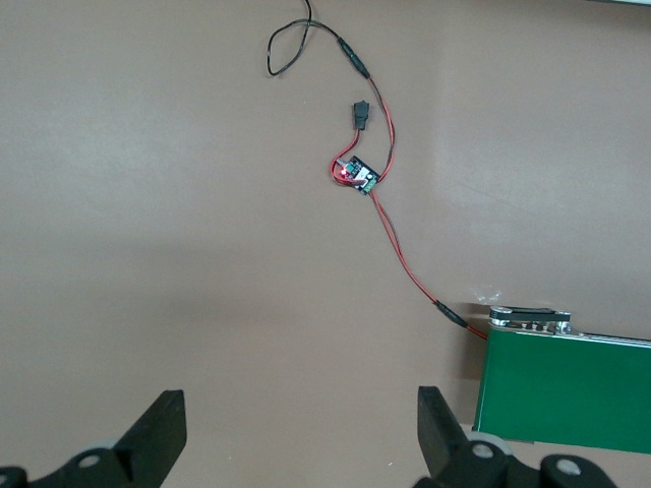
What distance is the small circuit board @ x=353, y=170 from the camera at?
approx. 558 mm

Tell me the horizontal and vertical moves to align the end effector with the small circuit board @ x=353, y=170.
45 mm to the right, 138 mm up

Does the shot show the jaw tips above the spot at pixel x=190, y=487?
yes

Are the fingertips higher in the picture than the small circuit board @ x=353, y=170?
no

